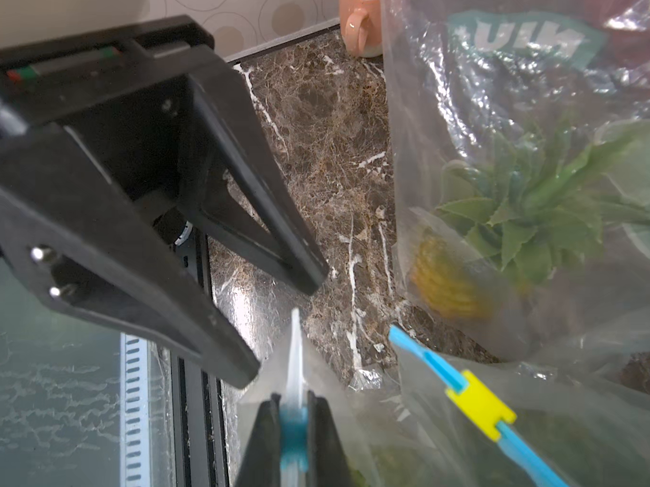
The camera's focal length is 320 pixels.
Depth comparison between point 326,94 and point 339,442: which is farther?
point 326,94
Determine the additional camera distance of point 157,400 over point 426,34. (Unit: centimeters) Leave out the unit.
21.4
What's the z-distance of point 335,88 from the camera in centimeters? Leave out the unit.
47.2
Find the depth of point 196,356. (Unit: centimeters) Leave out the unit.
9.1
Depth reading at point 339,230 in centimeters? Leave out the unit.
41.1
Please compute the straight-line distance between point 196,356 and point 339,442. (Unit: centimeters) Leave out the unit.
4.5
